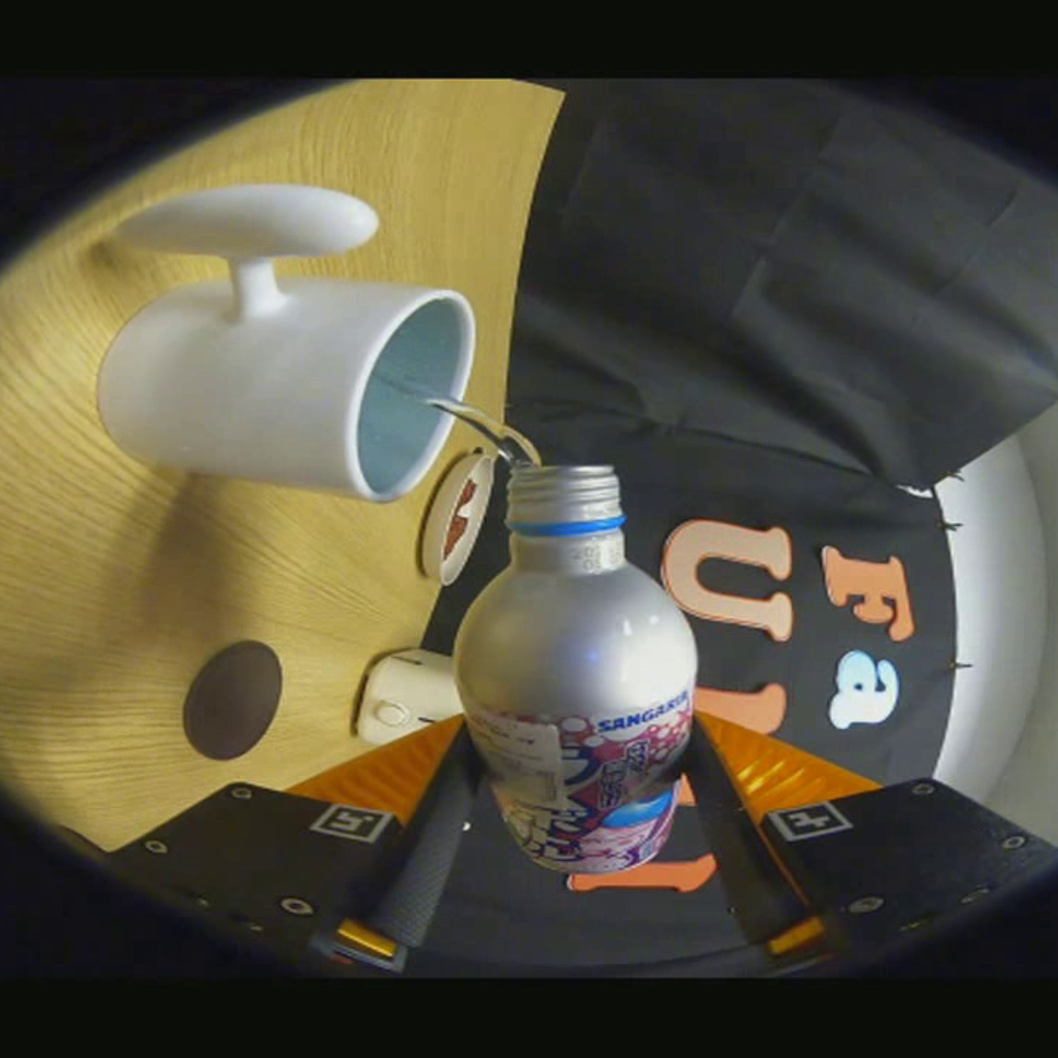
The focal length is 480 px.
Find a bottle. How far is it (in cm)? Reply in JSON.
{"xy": [573, 648], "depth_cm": 10.3}
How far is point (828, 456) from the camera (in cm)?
98.5
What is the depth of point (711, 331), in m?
0.748
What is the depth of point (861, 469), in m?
1.000
